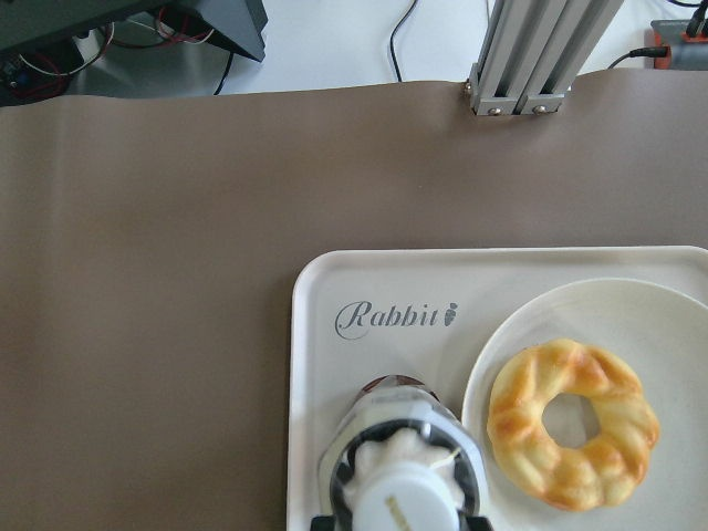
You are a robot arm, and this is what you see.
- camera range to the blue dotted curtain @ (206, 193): Not in the image
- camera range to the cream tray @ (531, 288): 36.2cm
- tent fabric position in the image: No tent fabric in this image
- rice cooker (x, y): Can't see any rice cooker
